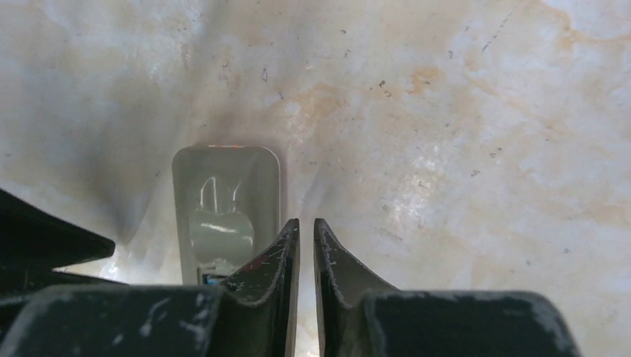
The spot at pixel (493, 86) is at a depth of 5.6 in.
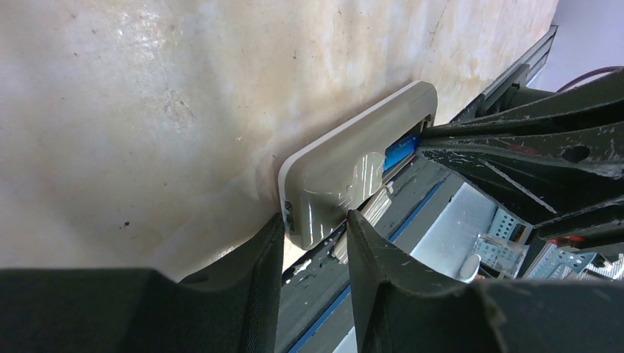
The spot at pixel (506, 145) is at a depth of 6.0 in.
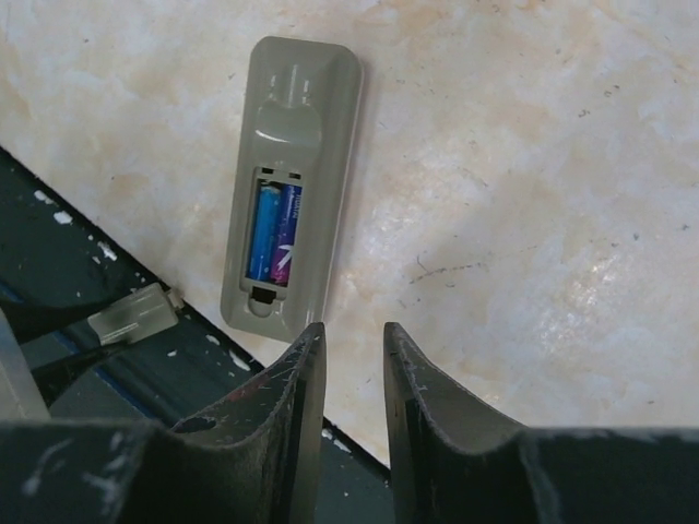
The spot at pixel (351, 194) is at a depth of 8.6 in.
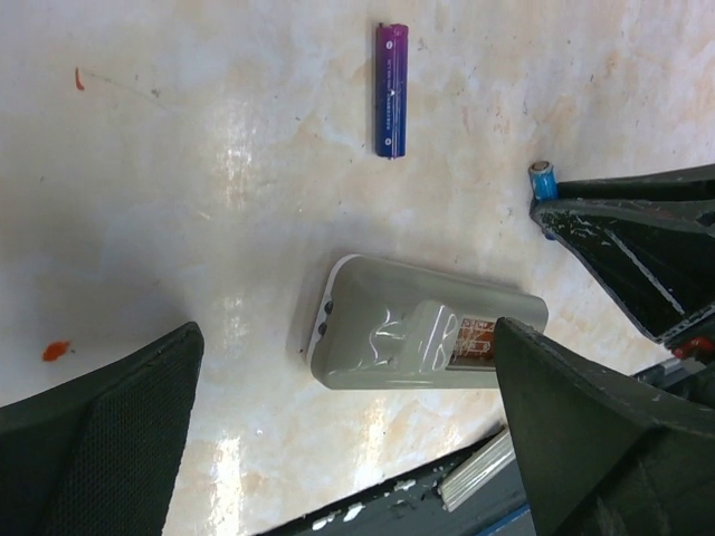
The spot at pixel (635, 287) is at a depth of 8.6 in.
